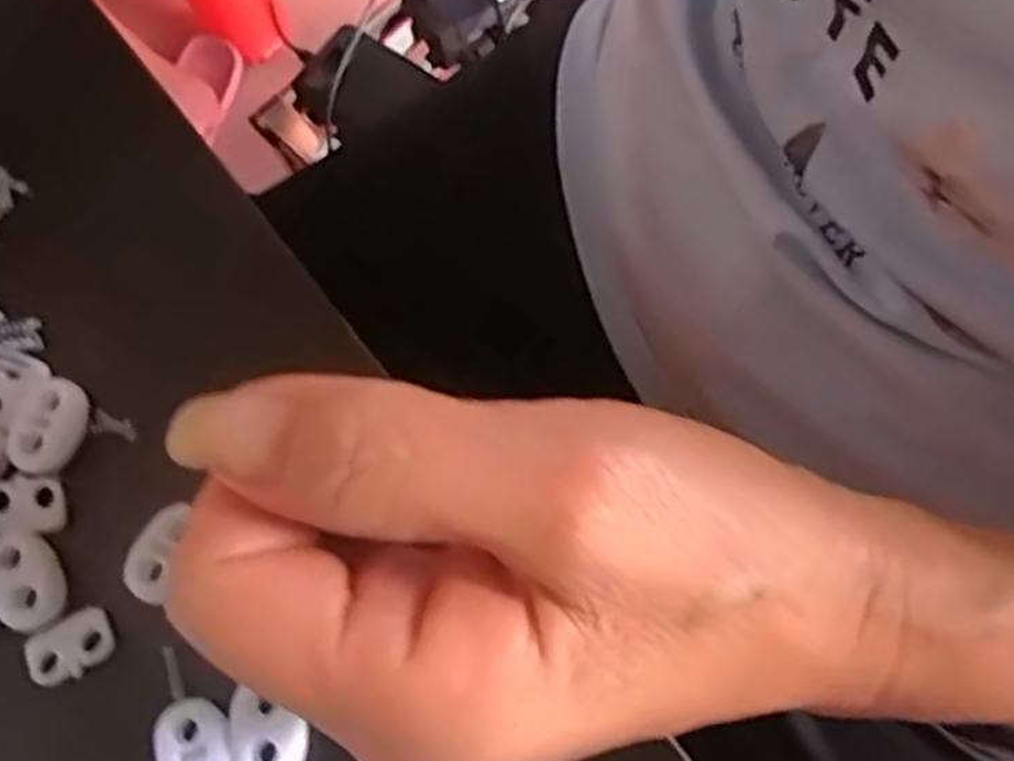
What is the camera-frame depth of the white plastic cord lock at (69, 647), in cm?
20.4
